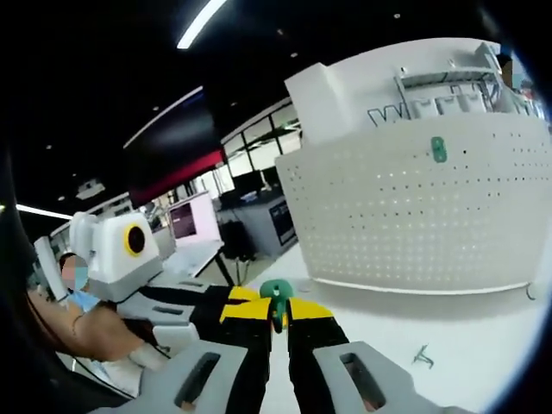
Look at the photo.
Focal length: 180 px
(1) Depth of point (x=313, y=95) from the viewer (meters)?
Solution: Close to 2.330 meters.
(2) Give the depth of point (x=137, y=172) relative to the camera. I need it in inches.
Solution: About 26.3 inches from the camera.
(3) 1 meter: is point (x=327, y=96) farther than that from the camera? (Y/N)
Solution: Y
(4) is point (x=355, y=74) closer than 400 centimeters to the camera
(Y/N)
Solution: Y
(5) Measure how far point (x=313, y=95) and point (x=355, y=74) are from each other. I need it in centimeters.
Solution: Estimated: 77.5 centimeters.
